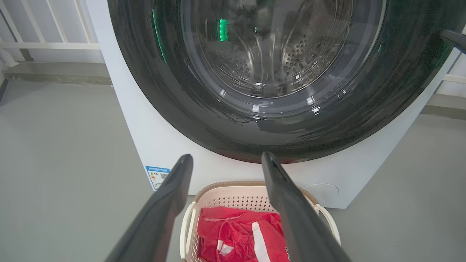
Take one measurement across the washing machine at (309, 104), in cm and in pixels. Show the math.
Actual span ≈ 55.7 cm
Edge pixels: (120, 104), (425, 104)
Span in pixels = 425 - 120 = 305 px
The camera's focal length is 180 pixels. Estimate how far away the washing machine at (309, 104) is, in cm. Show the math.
Distance from the camera = focal length · actual span / span in pixels = 180 · 55.7 / 305 = 32.9 cm
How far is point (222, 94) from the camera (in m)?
0.33
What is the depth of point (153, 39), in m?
0.26
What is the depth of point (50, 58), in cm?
103.2
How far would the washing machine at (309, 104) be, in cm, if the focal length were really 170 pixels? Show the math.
Distance from the camera = focal length · actual span / span in pixels = 170 · 55.7 / 305 = 31.0 cm
